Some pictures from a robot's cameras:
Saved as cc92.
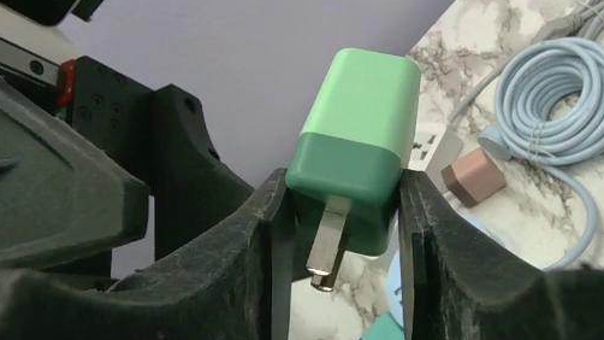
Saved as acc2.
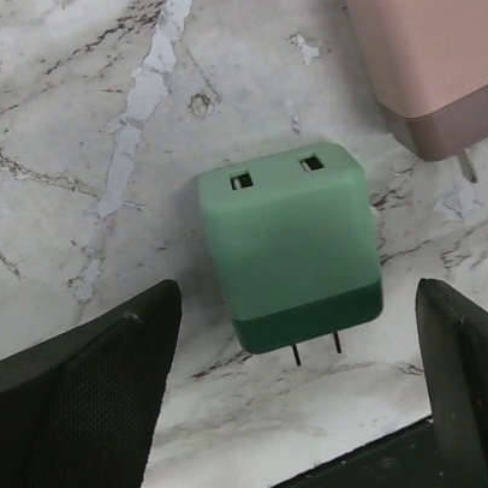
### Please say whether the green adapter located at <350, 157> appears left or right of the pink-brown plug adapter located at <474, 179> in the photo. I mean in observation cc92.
Left

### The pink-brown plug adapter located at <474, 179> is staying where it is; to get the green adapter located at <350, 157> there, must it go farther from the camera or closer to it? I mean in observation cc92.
Farther

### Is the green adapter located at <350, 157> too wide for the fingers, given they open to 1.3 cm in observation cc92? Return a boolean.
True

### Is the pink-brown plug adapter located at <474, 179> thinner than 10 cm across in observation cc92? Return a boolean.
True

